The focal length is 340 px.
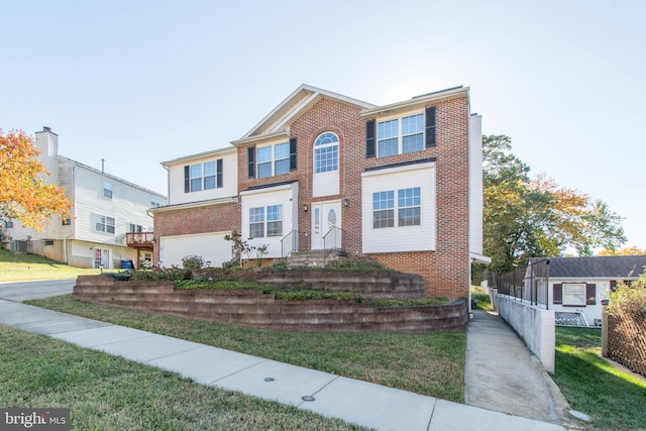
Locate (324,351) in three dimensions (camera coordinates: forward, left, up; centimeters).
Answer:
(596, -3, -239)

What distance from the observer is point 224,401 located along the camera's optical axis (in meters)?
3.83

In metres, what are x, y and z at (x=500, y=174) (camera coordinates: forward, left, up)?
(25.78, -13.41, 3.13)

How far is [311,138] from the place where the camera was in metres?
14.4

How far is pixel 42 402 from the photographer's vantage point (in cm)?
352

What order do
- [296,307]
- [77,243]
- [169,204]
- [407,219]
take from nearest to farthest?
1. [296,307]
2. [407,219]
3. [169,204]
4. [77,243]

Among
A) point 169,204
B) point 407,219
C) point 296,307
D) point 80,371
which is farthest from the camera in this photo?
point 169,204

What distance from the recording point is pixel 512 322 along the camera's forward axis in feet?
32.5

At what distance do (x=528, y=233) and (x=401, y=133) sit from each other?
16.2m

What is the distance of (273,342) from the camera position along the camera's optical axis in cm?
648

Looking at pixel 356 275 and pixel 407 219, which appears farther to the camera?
pixel 407 219

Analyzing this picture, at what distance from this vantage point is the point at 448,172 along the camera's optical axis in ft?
38.9

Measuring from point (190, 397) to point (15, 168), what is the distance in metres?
24.9

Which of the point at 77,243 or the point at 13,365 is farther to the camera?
the point at 77,243

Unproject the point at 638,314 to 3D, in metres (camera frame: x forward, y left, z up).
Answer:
(7.22, -6.69, -2.10)

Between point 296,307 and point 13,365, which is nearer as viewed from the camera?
point 13,365

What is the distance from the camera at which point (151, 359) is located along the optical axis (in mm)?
5199

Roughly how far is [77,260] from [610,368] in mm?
29779

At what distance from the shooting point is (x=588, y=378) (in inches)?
240

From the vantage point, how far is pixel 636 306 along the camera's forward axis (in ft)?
23.8

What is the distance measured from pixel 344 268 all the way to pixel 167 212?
11709 millimetres

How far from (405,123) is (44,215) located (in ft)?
76.1

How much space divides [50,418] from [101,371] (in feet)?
3.99
